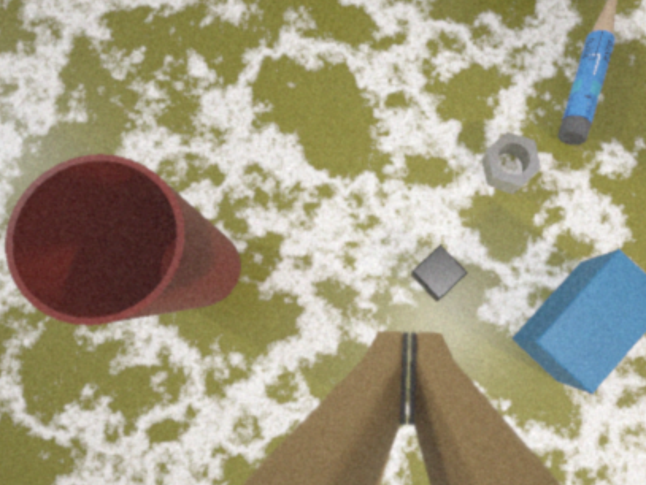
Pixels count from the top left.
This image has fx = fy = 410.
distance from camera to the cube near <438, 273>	23.5 cm
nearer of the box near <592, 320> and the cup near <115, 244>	The box
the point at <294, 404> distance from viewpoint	26.0 cm
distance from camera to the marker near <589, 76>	24.6 cm
